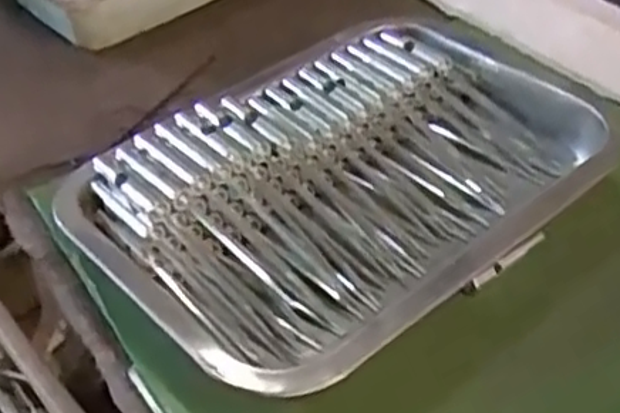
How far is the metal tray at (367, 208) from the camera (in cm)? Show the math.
Endpoints: (193, 361), (577, 94)
Actual size ≈ 24.0 cm
Size in pixels = √((577 − 193)² + (361 − 94)²) = 468 px
Focal length ≈ 830 px
Distance from the camera = focal length × actual size ÷ size in pixels = 830 × 24.0 ÷ 468 = 42.6 cm
